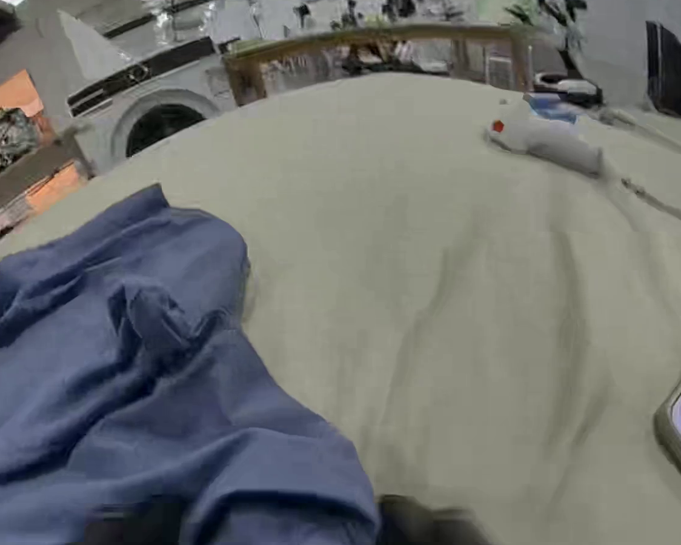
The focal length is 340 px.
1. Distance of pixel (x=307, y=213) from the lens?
24.5 cm.
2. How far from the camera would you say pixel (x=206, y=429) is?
14.9 cm.
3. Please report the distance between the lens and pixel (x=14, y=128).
96.8 cm.
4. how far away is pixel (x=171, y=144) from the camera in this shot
66.1 cm.
